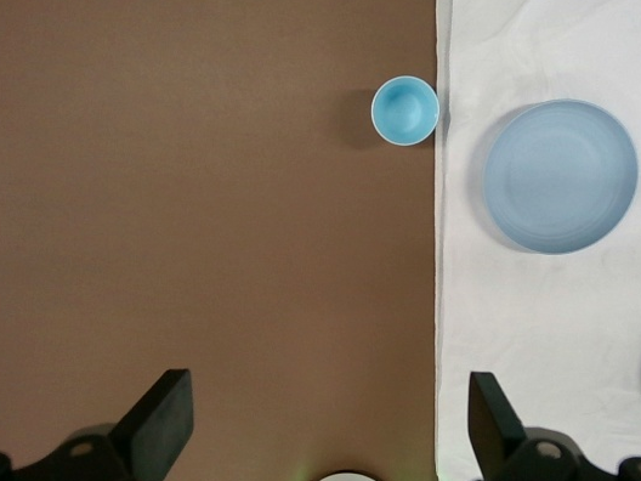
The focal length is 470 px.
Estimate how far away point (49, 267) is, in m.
0.67
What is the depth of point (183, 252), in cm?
65.8
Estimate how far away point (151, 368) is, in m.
0.70
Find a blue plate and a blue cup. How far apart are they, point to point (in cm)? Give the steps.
Blue plate: pixel (562, 170), depth ≈ 61.2 cm
Blue cup: pixel (406, 106), depth ≈ 59.3 cm
Offset across the image ≈ 22.1 cm
Depth offset = 61.2 − 59.3 = 1.9 cm
Straight-line distance = √(offset across the image² + depth offset²) = √(22.1² + 1.9²) = 22.2 cm
